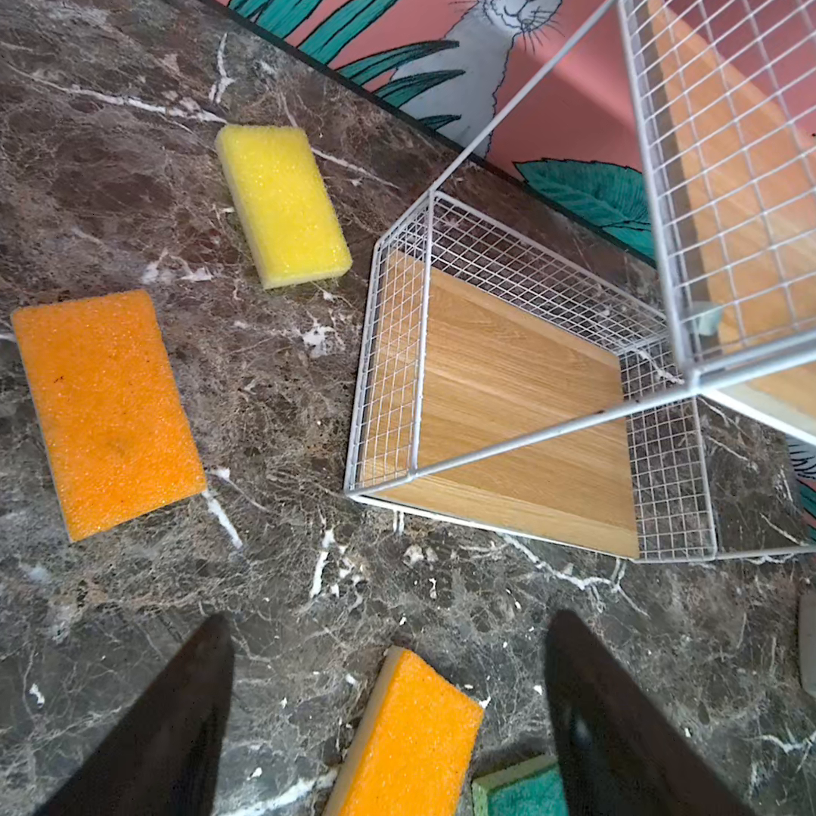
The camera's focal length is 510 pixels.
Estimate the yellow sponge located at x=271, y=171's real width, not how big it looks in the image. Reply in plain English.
70 mm or so.

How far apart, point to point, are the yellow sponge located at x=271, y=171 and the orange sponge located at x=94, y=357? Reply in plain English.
~177 mm

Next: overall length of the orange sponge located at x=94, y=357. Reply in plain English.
I'd guess 115 mm.

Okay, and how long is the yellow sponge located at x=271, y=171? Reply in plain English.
It comes to about 117 mm.

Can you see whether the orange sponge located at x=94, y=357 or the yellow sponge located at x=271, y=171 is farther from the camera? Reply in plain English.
Probably the yellow sponge.

